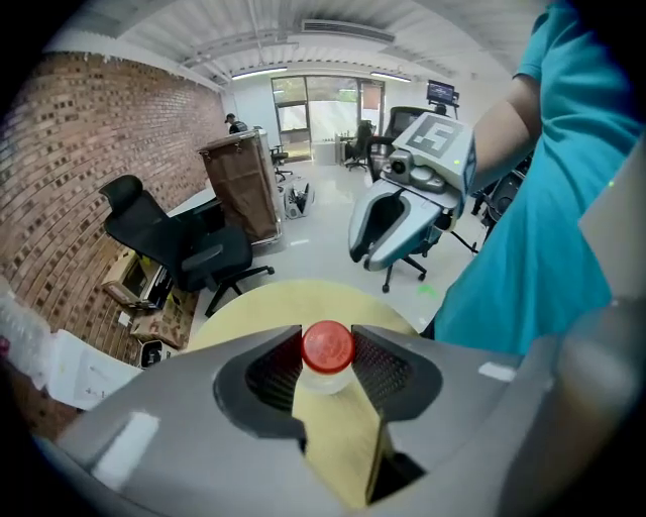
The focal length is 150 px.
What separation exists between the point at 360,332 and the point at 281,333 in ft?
0.179

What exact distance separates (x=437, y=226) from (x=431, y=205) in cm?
2.9

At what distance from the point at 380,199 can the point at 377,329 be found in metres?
0.132

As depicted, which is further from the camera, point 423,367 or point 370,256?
point 370,256

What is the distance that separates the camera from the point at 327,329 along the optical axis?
0.103 meters

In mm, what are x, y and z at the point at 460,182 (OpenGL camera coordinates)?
(137, 77, -117)

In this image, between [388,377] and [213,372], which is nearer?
[213,372]

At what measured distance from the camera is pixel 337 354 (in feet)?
0.318

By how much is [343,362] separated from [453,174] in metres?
0.197

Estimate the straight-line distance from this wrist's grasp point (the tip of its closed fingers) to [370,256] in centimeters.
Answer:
6.9

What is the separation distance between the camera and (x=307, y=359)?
3.75 inches

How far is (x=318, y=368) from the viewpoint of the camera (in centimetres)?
9.4

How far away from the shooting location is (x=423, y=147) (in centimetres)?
12.5

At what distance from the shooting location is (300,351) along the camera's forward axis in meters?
0.102

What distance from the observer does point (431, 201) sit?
13.3 cm

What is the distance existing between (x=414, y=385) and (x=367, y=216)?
14.4 cm

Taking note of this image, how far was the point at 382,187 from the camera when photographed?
0.164 m

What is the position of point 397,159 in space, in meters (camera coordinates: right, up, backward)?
(0.079, 0.111, -0.145)

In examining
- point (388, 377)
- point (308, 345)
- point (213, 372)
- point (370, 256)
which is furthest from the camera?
point (370, 256)

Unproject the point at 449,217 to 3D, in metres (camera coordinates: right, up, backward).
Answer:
(0.133, 0.043, -0.137)

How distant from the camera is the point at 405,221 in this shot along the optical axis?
13.3 cm

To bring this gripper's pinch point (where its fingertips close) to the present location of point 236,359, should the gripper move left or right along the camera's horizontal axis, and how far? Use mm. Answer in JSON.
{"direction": "left", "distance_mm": 50}

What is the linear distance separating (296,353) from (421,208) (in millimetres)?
168

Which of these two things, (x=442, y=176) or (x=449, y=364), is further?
(x=442, y=176)

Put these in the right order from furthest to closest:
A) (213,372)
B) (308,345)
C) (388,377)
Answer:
(308,345) > (388,377) > (213,372)

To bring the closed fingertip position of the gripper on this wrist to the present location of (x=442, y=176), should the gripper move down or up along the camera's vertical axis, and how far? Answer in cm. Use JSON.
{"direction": "up", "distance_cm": 14.0}

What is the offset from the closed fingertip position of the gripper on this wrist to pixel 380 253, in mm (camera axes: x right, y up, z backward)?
(40, 56, -25)
